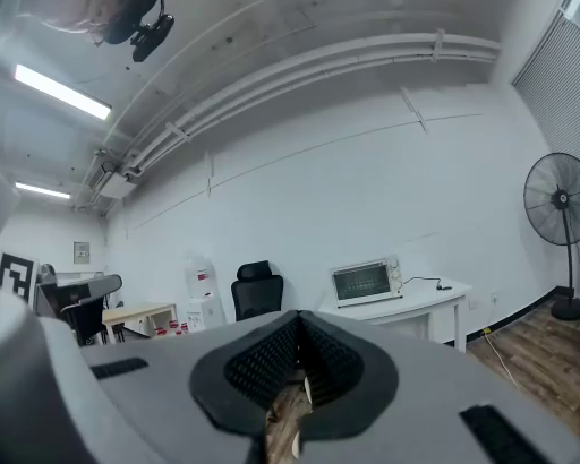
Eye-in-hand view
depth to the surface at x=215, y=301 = 72 inches.
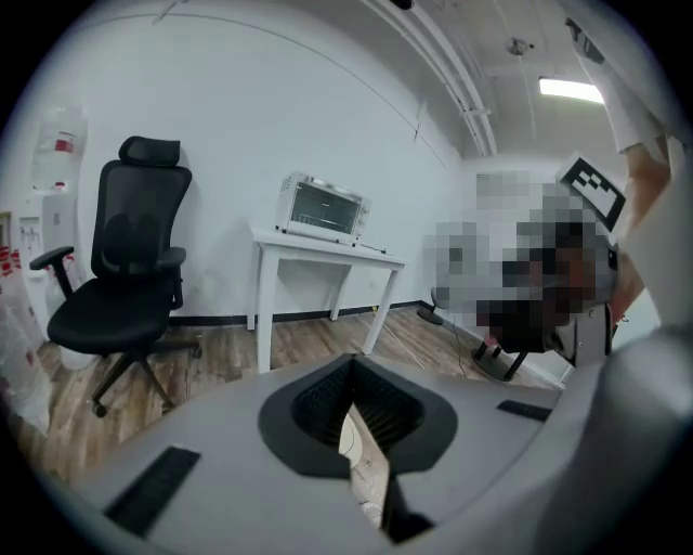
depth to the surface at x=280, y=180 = 37 inches.
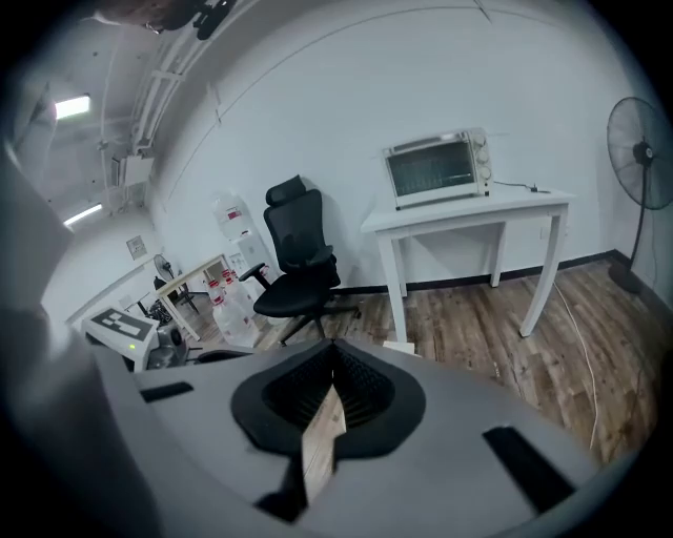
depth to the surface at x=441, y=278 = 46 inches.
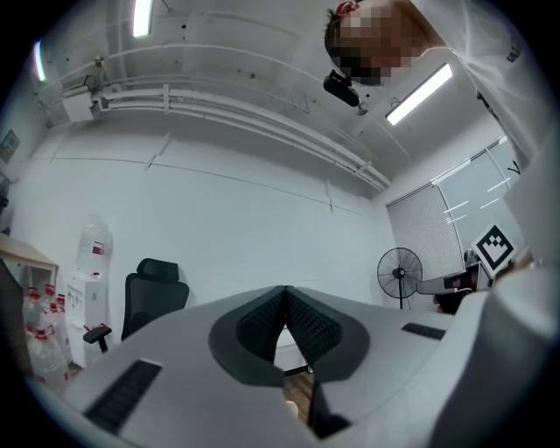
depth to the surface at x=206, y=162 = 56 inches.
